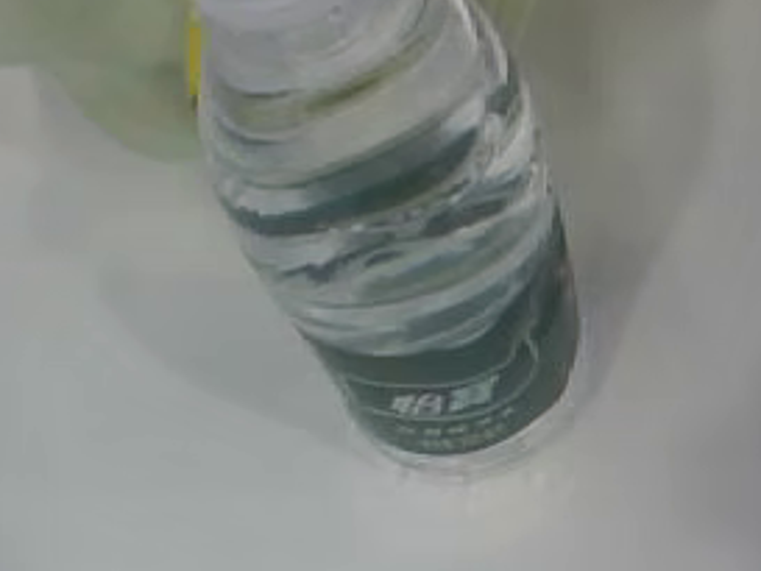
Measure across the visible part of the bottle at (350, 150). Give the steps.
Real size ~ 5.7 cm
Opposite edges: (214, 186), (530, 103)
Apparent size = sqrt((530 - 214)**2 + (186 - 103)**2) = 327 px
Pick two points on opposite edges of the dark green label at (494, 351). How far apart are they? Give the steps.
Real size ~ 5.4 cm
Opposite edges: (357, 416), (579, 312)
Apparent size = sqrt((579 - 357)**2 + (416 - 312)**2) = 245 px
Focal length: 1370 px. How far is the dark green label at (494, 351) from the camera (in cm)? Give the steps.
Distance from the camera = focal length * real size / apparent size = 1370 * 5.4 / 245 = 30.2 cm
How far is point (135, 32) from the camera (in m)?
0.399
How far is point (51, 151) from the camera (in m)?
0.399
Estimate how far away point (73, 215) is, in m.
0.389
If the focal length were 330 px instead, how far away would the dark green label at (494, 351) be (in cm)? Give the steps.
Distance from the camera = focal length * real size / apparent size = 330 * 5.4 / 245 = 7.3 cm
